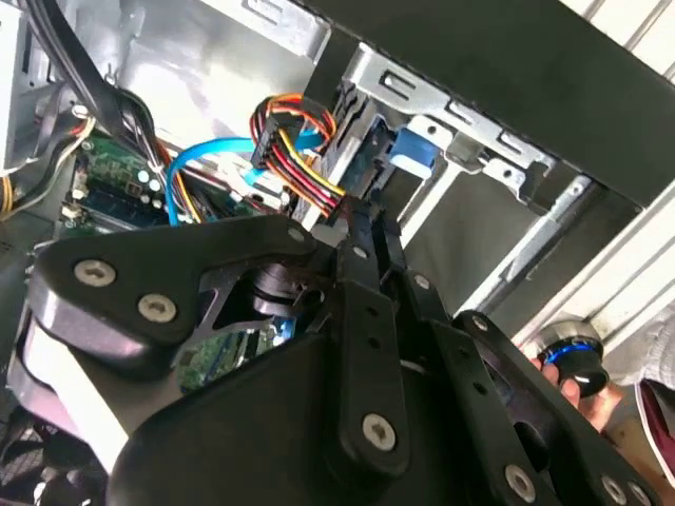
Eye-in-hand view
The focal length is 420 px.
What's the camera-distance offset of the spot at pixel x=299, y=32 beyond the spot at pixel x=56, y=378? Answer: 5.7 cm
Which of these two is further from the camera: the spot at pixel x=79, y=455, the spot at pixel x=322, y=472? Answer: The spot at pixel x=79, y=455
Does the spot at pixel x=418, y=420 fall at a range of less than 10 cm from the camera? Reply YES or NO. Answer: YES
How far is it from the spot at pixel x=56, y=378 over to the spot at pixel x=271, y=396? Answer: 3.6 cm
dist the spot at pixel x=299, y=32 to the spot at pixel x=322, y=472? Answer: 11.8 cm
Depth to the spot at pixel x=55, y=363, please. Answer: 6.8 cm
